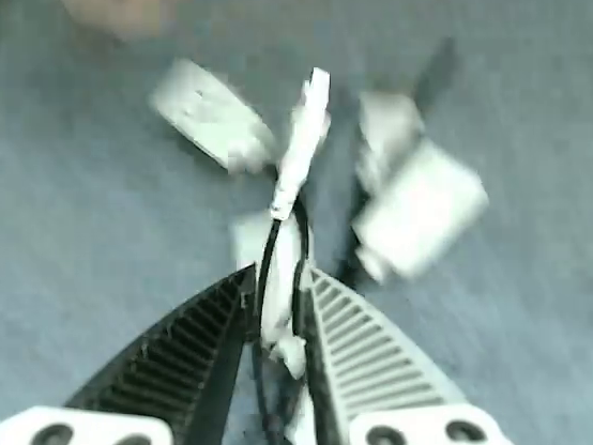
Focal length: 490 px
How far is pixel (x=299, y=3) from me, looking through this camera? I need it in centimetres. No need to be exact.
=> ~23 centimetres
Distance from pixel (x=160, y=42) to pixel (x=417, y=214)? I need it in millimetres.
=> ~150 millimetres
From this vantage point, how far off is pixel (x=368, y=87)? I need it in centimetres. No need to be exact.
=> ~22 centimetres
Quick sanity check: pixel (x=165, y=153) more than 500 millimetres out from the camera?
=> no
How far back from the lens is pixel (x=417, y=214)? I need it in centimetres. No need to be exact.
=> ~19 centimetres
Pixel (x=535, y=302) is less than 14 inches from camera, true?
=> yes
